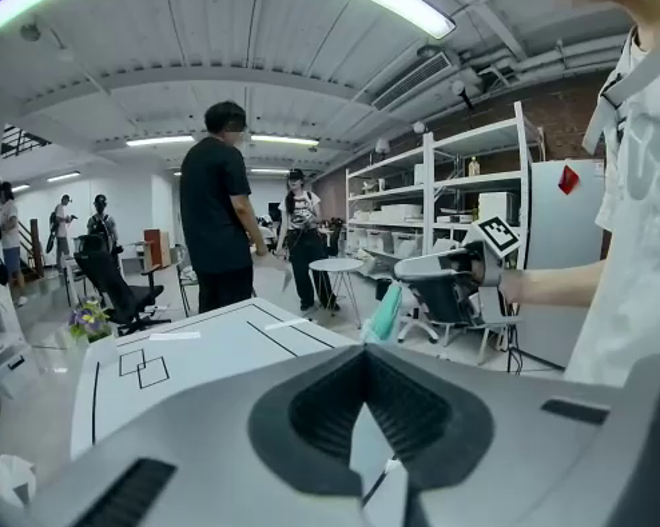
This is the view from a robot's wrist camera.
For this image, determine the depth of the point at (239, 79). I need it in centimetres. Looks like 171.7 cm.
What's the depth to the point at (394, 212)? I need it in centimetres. Roughly 237.6 cm from the viewpoint.
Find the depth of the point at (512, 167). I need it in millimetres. It's roughly 1445 mm from the lens.
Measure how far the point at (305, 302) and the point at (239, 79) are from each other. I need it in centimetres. The distance is about 272.5 cm.
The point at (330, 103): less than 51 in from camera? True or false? False.
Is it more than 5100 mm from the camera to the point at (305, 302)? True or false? False.
